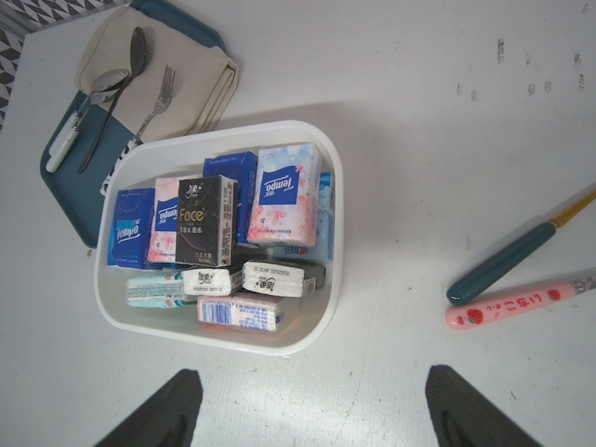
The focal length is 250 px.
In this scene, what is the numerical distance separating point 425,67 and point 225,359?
0.33m

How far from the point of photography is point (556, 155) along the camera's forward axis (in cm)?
19.9

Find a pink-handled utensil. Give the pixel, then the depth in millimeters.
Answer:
[510,306], 182 millimeters

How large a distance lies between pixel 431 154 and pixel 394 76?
0.08 m

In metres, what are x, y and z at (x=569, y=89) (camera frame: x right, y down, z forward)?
(0.213, -0.098, 0.205)

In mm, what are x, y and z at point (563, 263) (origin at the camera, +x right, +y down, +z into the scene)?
(192, 27, 185)

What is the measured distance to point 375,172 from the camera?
0.784ft

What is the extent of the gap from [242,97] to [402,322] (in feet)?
0.92

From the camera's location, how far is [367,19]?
26.5 centimetres

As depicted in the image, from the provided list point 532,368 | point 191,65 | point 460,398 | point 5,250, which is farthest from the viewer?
point 5,250

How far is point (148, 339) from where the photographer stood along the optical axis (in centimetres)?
28.2

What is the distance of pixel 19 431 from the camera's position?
326 mm

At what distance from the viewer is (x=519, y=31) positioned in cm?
22.1

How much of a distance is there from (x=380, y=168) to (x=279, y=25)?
0.20 meters

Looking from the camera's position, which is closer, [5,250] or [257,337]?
[257,337]

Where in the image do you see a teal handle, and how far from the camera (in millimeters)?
(501, 267), 189 millimeters

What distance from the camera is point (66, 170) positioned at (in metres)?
0.38

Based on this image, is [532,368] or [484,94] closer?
[532,368]

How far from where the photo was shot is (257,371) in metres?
0.24
